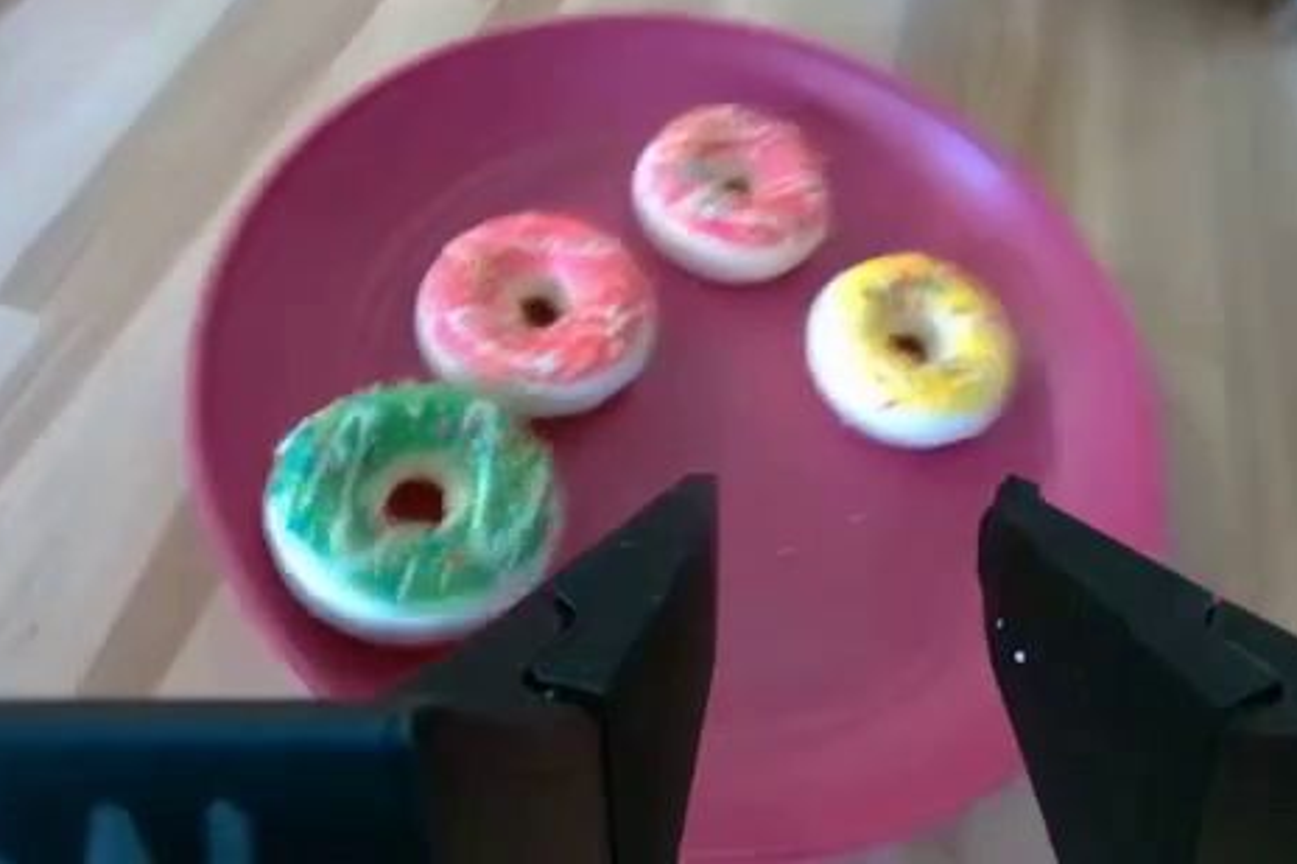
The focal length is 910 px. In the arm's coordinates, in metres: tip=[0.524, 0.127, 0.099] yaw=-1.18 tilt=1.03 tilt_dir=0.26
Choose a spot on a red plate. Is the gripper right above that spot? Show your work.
Red plate: at (862, 739)
Spot straight below the gripper: (757, 719)
Error right in the image ≈ 0.019 m
Error up in the image ≈ -0.004 m
Image right, in the arm's axes = (cos(yaw), sin(yaw)) = (cos(-1.18), sin(-1.18)) = (0.381, -0.925)
Image up, in the arm's axes = (-sin(yaw), cos(yaw)) = (0.925, 0.381)
Move = error right × image right + error up × image up = 0.019 × (0.381, -0.925) + (-0.004) × (0.925, 0.381) = (0.004, -0.019) m
Goal = tip + move = (0.524, 0.127) + (0.004, -0.019) = (0.528, 0.108) m
Length of the move = √(0.004² + (-0.019)²) = 0.019 m
Lined up (within 0.02 m)? 0.019 < 0.02, so yes
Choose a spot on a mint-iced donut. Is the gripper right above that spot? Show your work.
Mint-iced donut: at (415, 496)
Spot straight below the gripper: (757, 719)
Error right in the image ≈ -0.068 m
Error up in the image ≈ 0.034 m
Image right, in the arm's axes = (cos(yaw), sin(yaw)) = (cos(-1.18), sin(-1.18)) = (0.381, -0.925)
Image up, in the arm's axes = (-sin(yaw), cos(yaw)) = (0.925, 0.381)
Move = error right × image right + error up × image up = -0.068 × (0.381, -0.925) + 0.034 × (0.925, 0.381) = (0.006, 0.076) m
Goal = tip + move = (0.524, 0.127) + (0.006, 0.076) = (0.530, 0.203) m
Length of the move = √(0.006² + 0.076²) = 0.076 m
Lined up (within 0.02 m)? 0.076 ≥ 0.02, so no
